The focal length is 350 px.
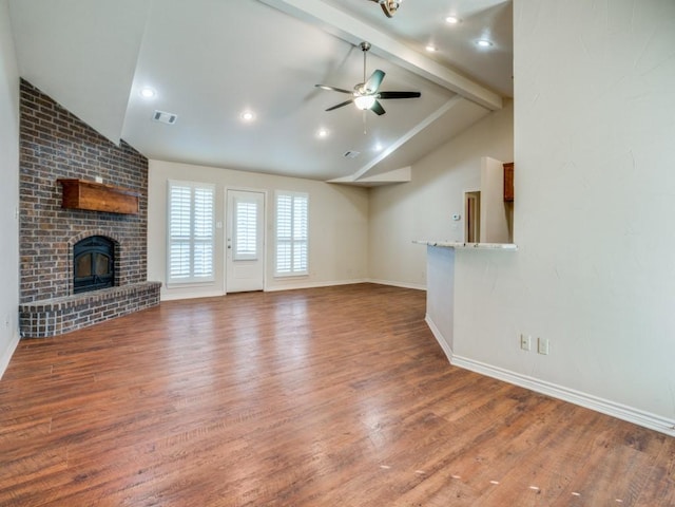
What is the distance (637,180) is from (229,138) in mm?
5253

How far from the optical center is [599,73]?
2.39 meters

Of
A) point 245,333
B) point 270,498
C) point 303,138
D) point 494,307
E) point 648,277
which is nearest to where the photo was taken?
point 270,498

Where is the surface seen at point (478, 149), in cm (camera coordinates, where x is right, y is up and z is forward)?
(263, 194, 647)

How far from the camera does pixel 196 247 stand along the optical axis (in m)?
6.55

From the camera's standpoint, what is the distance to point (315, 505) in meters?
1.49

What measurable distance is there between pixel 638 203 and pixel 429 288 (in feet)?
8.86

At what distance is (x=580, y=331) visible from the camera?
8.05 feet

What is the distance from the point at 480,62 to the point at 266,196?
4.62m

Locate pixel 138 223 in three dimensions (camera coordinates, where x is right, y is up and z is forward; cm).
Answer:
(-336, 51, 585)

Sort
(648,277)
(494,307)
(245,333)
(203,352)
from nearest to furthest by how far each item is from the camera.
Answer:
1. (648,277)
2. (494,307)
3. (203,352)
4. (245,333)

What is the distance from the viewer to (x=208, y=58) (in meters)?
3.87

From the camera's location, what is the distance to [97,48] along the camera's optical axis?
3.39m

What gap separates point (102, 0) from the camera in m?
2.91

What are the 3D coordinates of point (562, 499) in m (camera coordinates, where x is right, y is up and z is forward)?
(1.00, -1.09, 1.54)

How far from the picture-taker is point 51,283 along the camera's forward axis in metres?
4.19

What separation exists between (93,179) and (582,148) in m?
5.67

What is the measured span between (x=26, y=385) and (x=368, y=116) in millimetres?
5224

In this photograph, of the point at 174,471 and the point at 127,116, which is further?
the point at 127,116

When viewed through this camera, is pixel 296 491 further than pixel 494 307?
No

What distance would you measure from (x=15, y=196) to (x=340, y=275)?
6273mm

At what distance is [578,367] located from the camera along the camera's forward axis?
2465 millimetres

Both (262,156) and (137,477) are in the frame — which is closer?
(137,477)
